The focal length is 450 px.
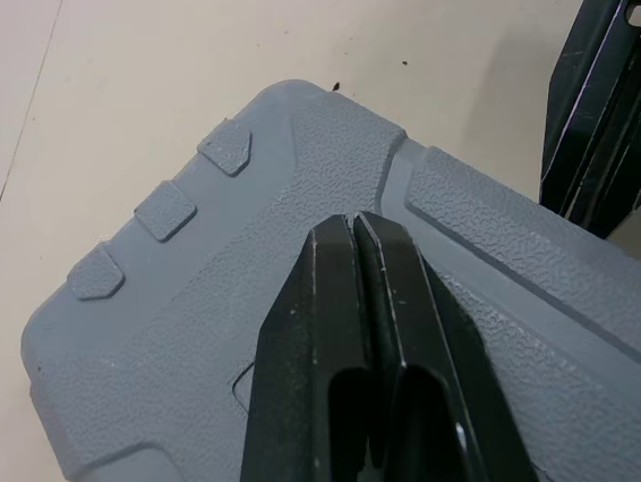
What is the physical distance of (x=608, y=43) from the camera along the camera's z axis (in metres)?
0.099

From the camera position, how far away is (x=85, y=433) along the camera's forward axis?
0.099m

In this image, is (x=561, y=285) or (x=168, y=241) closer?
(x=561, y=285)

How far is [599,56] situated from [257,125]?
0.085m

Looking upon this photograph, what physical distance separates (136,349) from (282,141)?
0.063 m

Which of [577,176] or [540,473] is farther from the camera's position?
[577,176]

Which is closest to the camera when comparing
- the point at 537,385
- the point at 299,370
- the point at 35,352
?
the point at 299,370

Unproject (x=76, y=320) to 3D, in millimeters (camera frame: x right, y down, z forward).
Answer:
(-59, 19, 109)

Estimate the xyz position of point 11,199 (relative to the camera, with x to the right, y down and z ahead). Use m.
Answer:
(-0.152, -0.021, 0.220)

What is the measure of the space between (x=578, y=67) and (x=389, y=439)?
3.80 inches

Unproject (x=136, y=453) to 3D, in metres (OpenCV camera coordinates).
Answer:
(-0.039, 0.045, 0.095)

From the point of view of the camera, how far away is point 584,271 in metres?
0.085

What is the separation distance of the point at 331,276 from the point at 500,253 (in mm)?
43

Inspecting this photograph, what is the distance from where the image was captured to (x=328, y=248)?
0.257 feet

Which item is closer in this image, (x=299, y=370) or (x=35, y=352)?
(x=299, y=370)

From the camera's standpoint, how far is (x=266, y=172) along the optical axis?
0.382ft

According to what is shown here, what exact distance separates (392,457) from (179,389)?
2.12 inches

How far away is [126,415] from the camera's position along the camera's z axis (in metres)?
0.099

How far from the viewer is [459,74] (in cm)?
16.6

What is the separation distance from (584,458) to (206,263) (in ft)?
0.280

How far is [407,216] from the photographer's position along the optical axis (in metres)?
0.102

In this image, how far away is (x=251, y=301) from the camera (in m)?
0.100

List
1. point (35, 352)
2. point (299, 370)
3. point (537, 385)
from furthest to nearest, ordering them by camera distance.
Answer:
point (35, 352) > point (537, 385) > point (299, 370)
